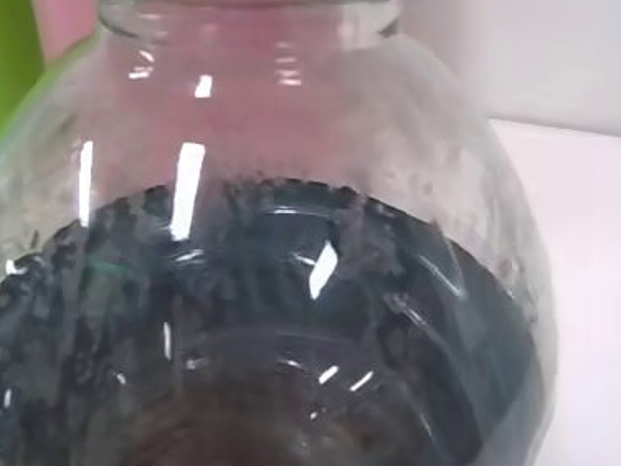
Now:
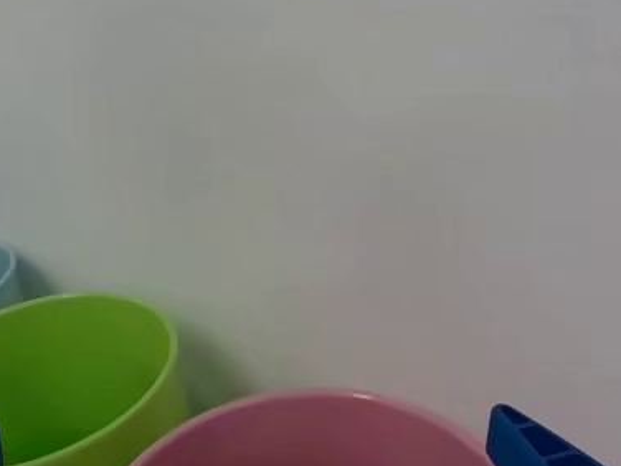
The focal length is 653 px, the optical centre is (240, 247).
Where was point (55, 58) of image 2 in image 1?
out of view
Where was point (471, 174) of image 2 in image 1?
out of view
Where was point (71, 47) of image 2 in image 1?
out of view
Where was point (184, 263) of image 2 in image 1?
out of view
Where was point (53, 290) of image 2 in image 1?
out of view
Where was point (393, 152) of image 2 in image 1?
out of view
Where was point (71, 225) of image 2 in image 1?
out of view
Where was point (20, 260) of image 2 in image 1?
out of view
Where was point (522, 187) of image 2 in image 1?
out of view
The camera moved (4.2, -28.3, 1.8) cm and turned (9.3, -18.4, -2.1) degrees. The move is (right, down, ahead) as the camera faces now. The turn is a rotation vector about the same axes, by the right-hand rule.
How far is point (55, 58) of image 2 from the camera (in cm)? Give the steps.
In image 1: out of view, so can't triangulate
Estimated depth: about 40.1 cm
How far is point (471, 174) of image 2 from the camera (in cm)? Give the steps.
In image 1: out of view, so can't triangulate
Estimated depth: about 26.8 cm
